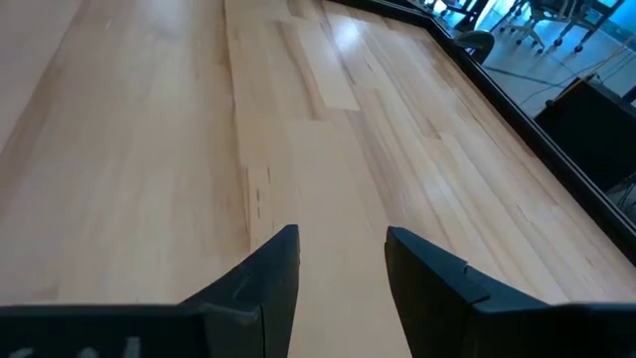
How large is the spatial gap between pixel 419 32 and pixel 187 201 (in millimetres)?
567

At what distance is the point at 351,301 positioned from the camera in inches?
7.91

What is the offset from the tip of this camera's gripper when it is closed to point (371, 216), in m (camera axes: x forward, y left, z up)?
(0.145, -0.034, -0.009)

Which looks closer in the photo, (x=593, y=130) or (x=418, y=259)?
(x=418, y=259)

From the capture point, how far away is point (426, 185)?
0.304m

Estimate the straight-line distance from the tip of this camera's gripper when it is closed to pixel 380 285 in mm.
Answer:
123

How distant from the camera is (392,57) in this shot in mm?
480

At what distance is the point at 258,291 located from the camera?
0.063 m

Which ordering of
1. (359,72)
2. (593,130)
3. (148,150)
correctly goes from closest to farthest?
(148,150)
(359,72)
(593,130)

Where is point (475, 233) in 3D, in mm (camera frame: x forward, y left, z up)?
(283, -142, -46)

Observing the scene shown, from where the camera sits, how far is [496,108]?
48.4 cm

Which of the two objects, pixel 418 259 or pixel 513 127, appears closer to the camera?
pixel 418 259

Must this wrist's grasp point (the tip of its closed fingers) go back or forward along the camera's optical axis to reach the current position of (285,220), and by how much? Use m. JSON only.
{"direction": "forward", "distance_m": 0.115}

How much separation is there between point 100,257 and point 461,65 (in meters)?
0.580

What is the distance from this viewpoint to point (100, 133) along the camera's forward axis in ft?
0.723

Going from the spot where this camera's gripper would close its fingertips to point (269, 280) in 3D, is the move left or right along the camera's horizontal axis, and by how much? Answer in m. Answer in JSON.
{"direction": "left", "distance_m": 0.020}

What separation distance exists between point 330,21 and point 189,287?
44.7 centimetres

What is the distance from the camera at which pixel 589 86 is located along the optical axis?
191.1 centimetres

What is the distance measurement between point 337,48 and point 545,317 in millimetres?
443

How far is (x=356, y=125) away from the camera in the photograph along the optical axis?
0.330 metres

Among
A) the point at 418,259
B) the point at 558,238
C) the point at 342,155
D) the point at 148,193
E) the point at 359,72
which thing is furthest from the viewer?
the point at 359,72

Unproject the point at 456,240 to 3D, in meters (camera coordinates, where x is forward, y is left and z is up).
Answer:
(0.269, -0.119, -0.050)

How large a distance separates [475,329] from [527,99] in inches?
143.11

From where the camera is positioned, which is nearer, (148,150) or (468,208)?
(148,150)

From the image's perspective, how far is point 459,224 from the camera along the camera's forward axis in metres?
0.284

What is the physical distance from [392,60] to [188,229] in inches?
15.51

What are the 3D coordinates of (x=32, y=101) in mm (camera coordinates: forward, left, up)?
(219, 194, 54)
